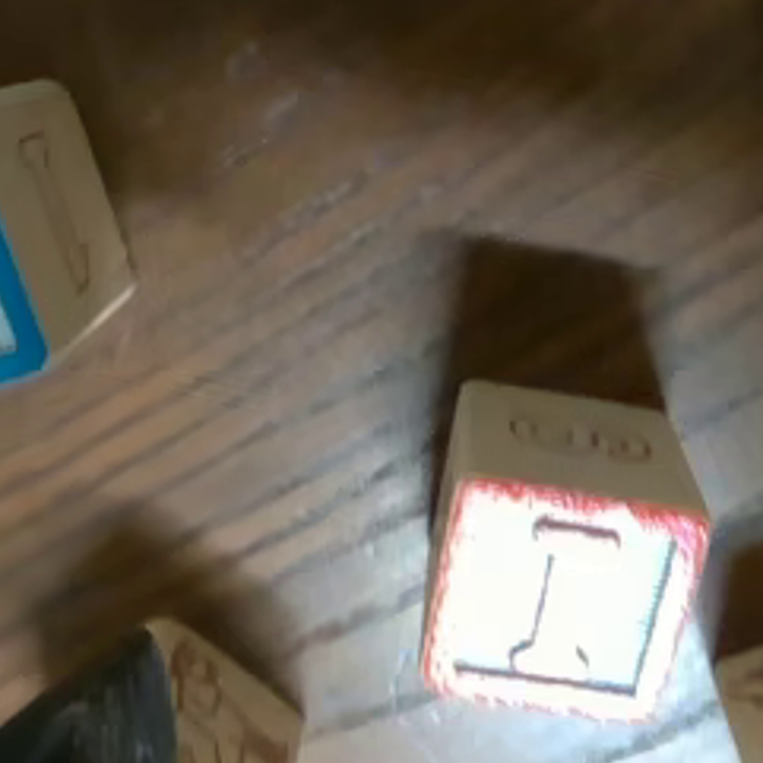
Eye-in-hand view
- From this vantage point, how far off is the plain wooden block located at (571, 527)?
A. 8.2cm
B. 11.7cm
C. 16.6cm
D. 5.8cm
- B. 11.7cm
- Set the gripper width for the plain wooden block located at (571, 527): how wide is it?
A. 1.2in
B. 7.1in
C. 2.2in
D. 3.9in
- A. 1.2in
